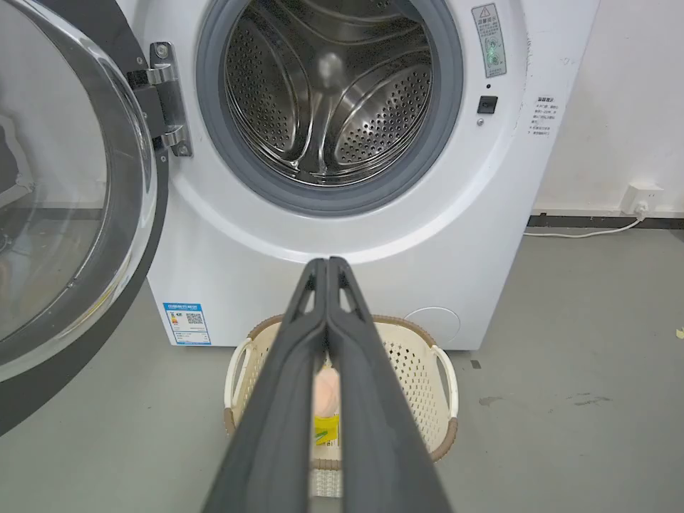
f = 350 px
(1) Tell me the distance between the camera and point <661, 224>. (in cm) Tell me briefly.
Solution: It's about 115 cm away.
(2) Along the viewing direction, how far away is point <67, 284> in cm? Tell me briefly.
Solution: 33 cm from the camera.
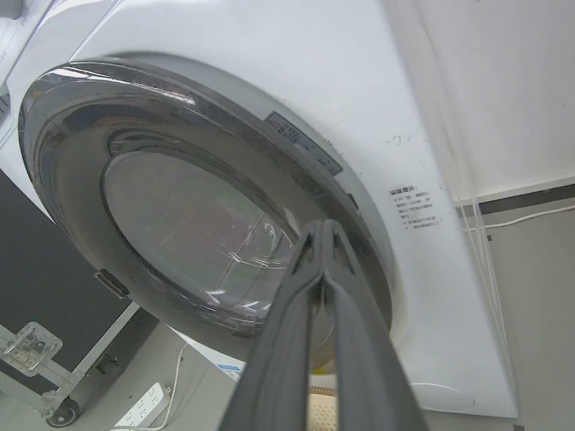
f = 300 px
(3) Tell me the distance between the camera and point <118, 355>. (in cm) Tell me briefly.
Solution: It's about 131 cm away.
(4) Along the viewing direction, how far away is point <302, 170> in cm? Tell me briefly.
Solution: 20 cm from the camera.
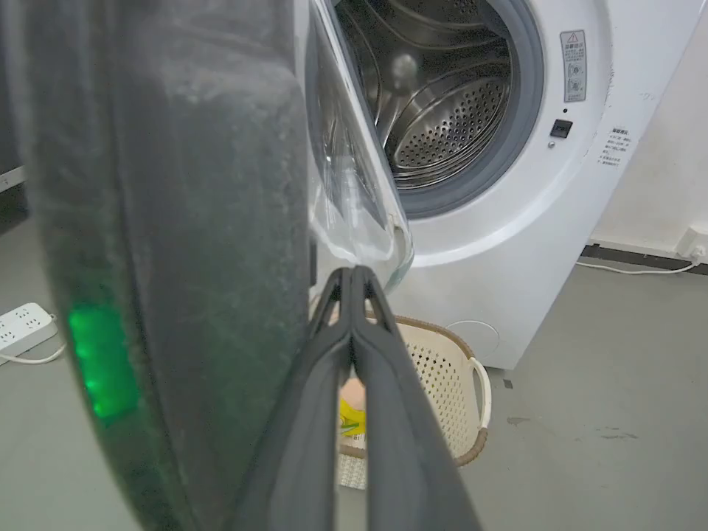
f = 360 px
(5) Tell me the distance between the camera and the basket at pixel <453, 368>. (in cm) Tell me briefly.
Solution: It's about 59 cm away.
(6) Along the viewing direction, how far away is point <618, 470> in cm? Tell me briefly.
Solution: 59 cm from the camera.
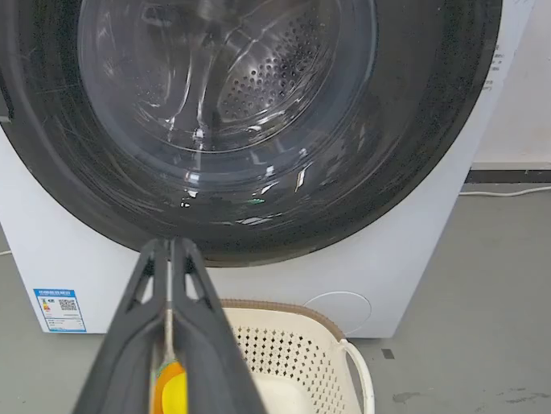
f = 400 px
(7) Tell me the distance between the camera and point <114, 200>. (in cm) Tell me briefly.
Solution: It's about 44 cm away.
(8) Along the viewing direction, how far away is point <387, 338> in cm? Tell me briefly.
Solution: 75 cm from the camera.
